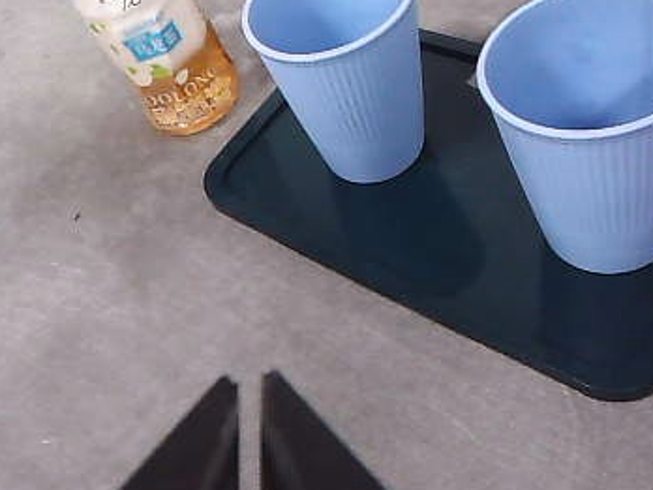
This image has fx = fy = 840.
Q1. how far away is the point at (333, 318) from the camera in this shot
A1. The camera is 42.4 cm from the point at (333, 318).

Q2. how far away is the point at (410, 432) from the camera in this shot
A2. The camera is 38.1 cm from the point at (410, 432).

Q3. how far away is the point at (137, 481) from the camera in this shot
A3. The camera is 9.0 cm from the point at (137, 481).

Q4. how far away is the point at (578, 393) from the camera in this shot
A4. The camera is 37.1 cm from the point at (578, 393).

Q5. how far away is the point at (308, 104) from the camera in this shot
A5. The camera is 40.5 cm from the point at (308, 104).

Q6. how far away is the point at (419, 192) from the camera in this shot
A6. The camera is 44.9 cm from the point at (419, 192).

